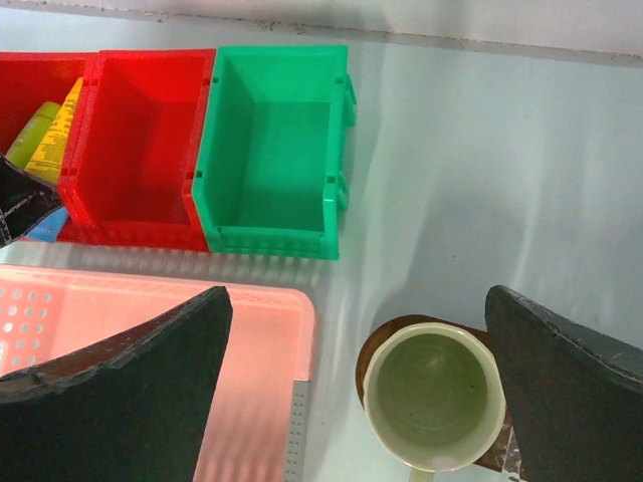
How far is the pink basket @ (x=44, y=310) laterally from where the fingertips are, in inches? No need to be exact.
Should be 12in to the left.

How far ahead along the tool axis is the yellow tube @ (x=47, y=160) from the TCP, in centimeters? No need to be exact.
I'd say 25cm.

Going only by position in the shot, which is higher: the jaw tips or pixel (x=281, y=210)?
In the shot, pixel (x=281, y=210) appears higher than the jaw tips.

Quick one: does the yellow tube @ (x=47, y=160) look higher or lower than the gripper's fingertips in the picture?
The yellow tube @ (x=47, y=160) is higher in the picture.

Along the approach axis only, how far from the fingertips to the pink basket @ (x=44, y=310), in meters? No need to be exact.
About 0.13m along the axis.

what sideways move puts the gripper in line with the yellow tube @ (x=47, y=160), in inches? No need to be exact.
Roughly 12in to the left.

